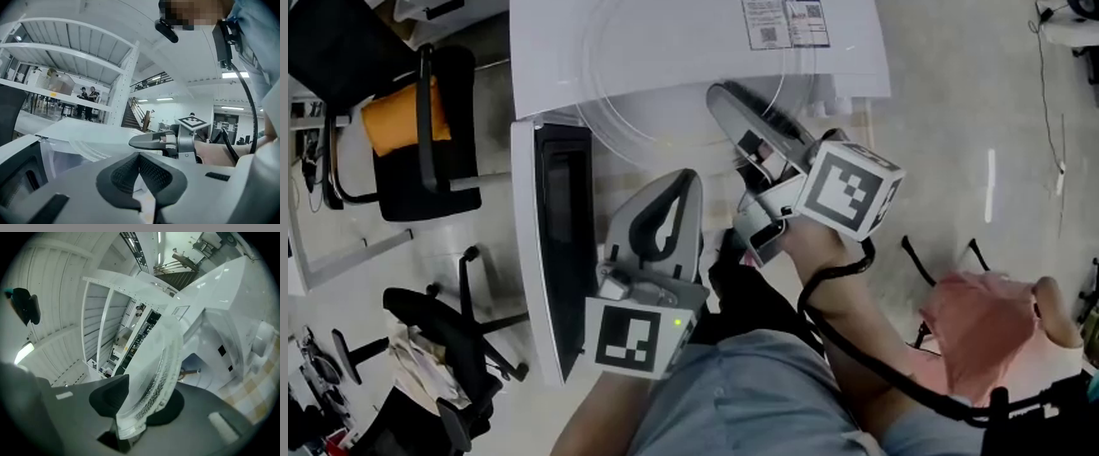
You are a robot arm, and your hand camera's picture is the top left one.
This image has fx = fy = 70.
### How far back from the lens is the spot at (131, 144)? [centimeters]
16.1

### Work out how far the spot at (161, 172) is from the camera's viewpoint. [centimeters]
6.1

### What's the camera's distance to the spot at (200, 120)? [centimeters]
14.5

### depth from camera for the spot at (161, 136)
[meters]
0.147

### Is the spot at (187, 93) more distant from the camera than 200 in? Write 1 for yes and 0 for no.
0

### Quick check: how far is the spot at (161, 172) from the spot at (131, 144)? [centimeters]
10.9

